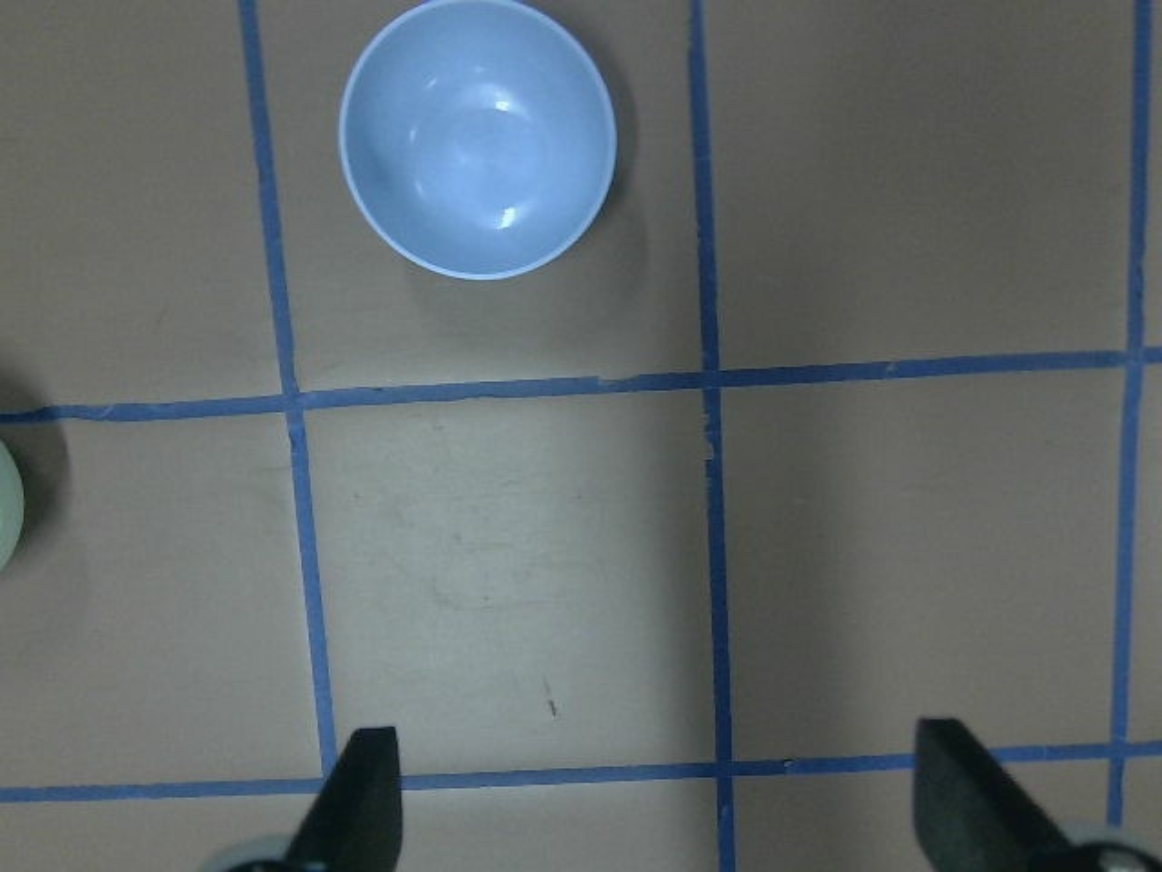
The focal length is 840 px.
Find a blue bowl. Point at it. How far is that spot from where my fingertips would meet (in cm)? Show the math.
Where the fingertips would meet: at (651, 741), depth ≈ 16.0 cm
Blue bowl: at (478, 131), depth ≈ 45.2 cm
Ahead = object depth - fingertip depth = 45.2 - 16.0 = 29.2 cm
Right of the fingertips ≈ -7.0 cm
Down from the fingertips ≈ -22.3 cm
Straight-line distance = √(ahead² + right² + down²) = √(29.2² + (-7.0)² + (-22.3)²) = 37.4 cm
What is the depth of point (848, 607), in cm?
50.3
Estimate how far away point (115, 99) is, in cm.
46.3
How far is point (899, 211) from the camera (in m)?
0.469
